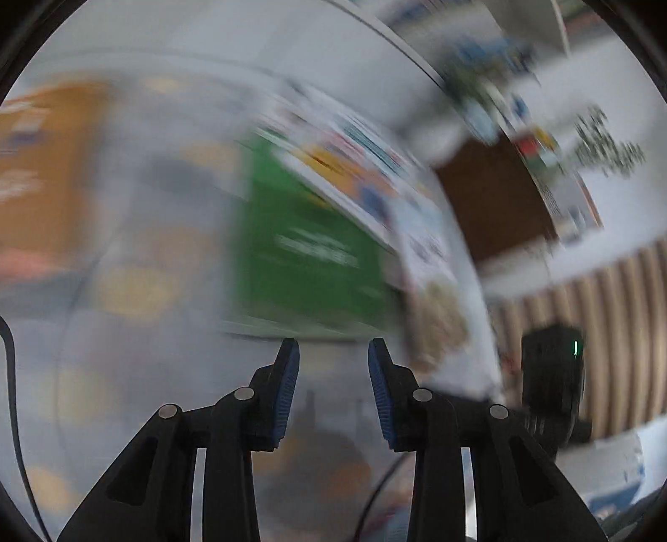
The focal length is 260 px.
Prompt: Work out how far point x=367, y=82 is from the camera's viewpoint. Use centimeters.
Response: Around 40.2 cm

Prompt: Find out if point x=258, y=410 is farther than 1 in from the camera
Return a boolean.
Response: True

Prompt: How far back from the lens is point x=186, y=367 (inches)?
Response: Around 5.5 in

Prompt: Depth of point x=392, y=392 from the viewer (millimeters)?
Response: Around 80 mm

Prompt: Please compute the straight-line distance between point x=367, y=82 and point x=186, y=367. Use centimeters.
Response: Around 53.0 cm

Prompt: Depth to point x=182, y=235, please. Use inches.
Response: Around 6.6 in

